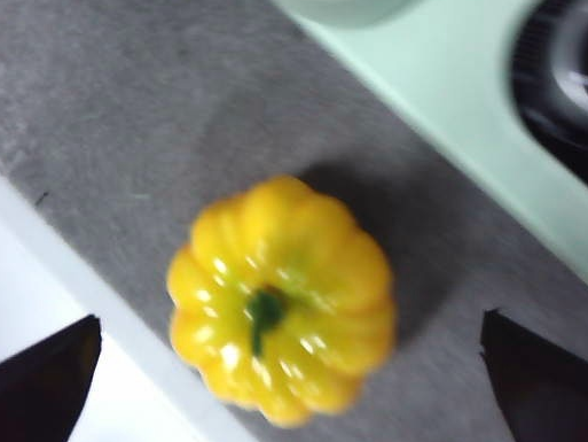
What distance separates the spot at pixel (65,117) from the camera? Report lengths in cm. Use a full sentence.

Relative to the camera, the spot at pixel (65,117) sits at a depth of 24.0 cm.

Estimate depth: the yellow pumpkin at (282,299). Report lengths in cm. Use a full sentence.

The estimated depth of the yellow pumpkin at (282,299) from the camera is 17.1 cm.

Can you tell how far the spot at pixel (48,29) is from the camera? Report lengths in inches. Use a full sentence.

The spot at pixel (48,29) lies at roughly 9.3 in from the camera.

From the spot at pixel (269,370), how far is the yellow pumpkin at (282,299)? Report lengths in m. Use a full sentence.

The Euclidean distance from the spot at pixel (269,370) to the yellow pumpkin at (282,299) measures 0.023 m.

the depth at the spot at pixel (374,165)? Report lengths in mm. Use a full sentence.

In camera coordinates, the spot at pixel (374,165) has a depth of 207 mm.

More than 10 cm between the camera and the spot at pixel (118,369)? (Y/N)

Y.

